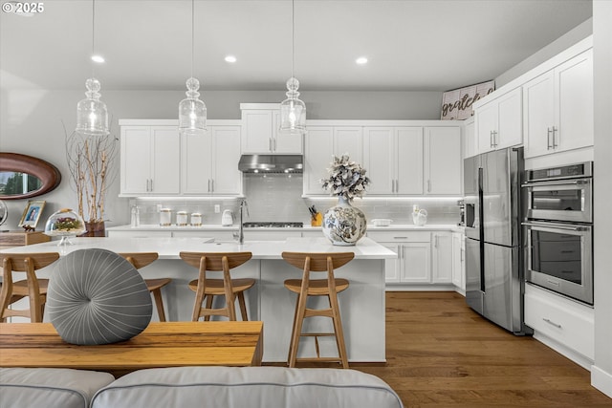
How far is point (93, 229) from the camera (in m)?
4.64
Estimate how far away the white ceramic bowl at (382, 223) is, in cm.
505.5
